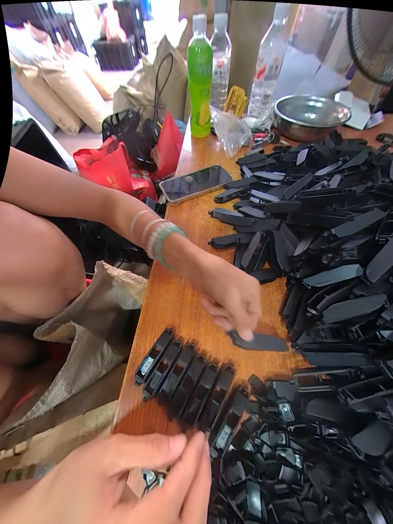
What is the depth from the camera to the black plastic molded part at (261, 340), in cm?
21.0
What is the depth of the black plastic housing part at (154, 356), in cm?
23.2
